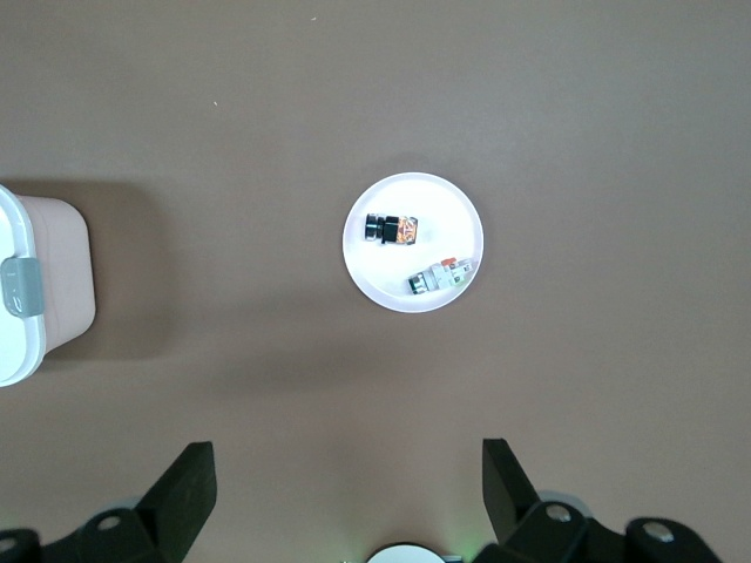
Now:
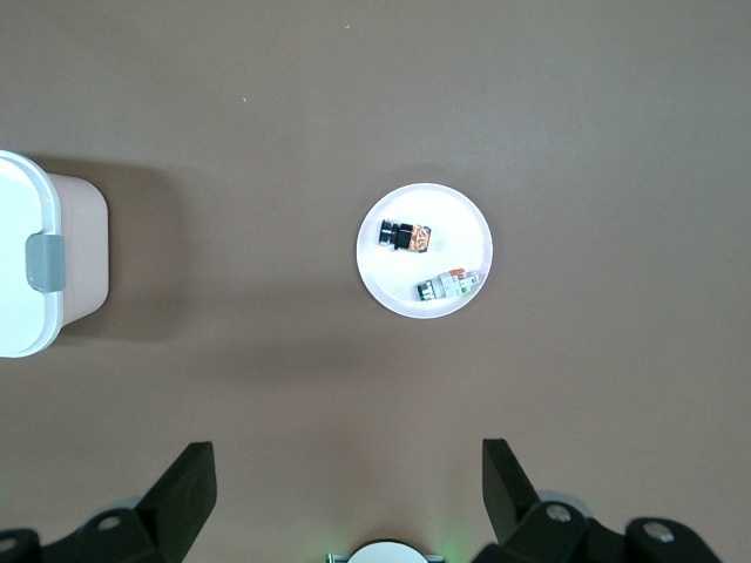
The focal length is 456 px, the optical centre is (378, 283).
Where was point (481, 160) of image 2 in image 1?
[464, 143]
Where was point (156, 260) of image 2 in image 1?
[141, 276]
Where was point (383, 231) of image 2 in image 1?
[368, 226]
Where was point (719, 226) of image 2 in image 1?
[718, 191]
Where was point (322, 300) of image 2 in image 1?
[313, 303]
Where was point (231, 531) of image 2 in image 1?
[242, 546]
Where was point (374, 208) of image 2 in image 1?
[358, 203]
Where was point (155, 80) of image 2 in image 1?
[123, 92]
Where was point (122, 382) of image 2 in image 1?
[118, 403]
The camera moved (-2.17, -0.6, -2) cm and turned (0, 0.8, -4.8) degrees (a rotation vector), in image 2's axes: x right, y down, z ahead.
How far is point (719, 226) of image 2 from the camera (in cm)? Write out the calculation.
In image 1: (718, 191)
Lens distortion: small
Corrected for the turn = (718, 191) rotated by (0, -0.8, 4.8) degrees = (715, 220)
Parallax in y = 220 - 226 = -6 px, too small to triangulate
Depth by eye ≈ 61.0 cm
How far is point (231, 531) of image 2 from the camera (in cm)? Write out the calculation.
In image 1: (242, 546)
Lens distortion: small
Corrected for the turn = (242, 546) rotated by (0, -0.8, 4.8) degrees = (213, 535)
Parallax in x = 213 - 231 = -18 px
Pixels from centre = 213 - 378 = -165 px
Depth = (focal length * move right - pixels from centre * move ahead) / parallax = (456 * (-2.17) - (-165) * (-2)) / (-18) = (-989.52 - 330) / (-18) = -1319.52 / (-18) = 73.3 cm
